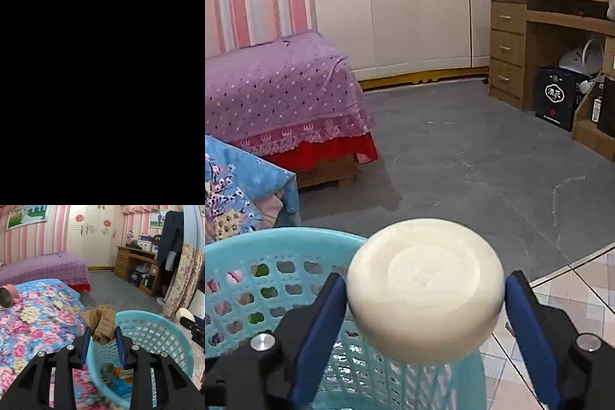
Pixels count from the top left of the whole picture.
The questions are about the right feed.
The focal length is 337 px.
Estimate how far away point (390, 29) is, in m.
2.272
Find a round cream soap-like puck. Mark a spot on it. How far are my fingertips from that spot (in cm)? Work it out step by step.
Where the fingertips would meet: at (426, 281), depth ~ 12.9 cm
Round cream soap-like puck: at (426, 287), depth ~ 11.3 cm
Forward = object depth - fingertip depth = 11.3 - 12.9 = -1.6 cm
Right of the fingertips ~ 0.0 cm
Down from the fingertips ~ -0.3 cm
Total distance = sqrt(forward**2 + right**2 + down**2) = sqrt((-1.6)**2 + 0.0**2 + (-0.3)**2) = 1.6 cm
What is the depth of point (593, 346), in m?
0.071
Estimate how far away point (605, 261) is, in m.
0.858
